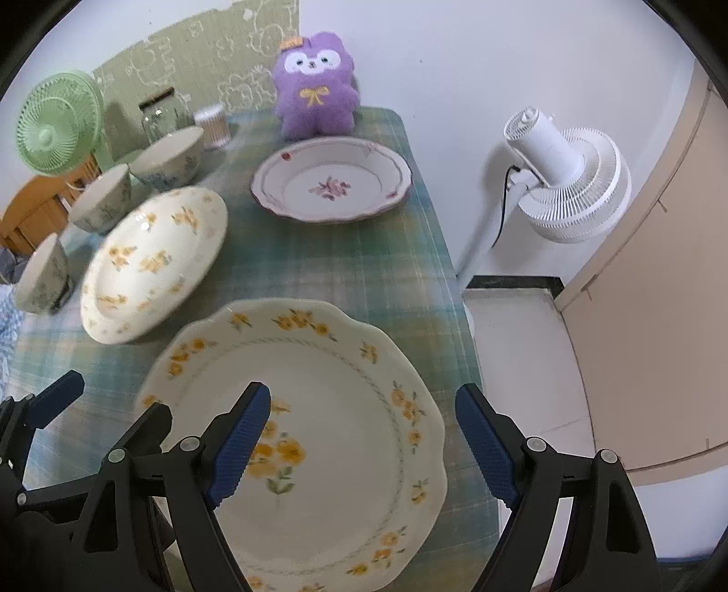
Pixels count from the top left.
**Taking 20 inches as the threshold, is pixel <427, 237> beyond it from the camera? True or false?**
False

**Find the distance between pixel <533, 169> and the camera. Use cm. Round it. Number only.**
41

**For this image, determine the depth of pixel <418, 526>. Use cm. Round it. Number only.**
12

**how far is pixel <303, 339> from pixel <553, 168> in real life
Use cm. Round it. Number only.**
52

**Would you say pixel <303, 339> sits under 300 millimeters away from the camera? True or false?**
True

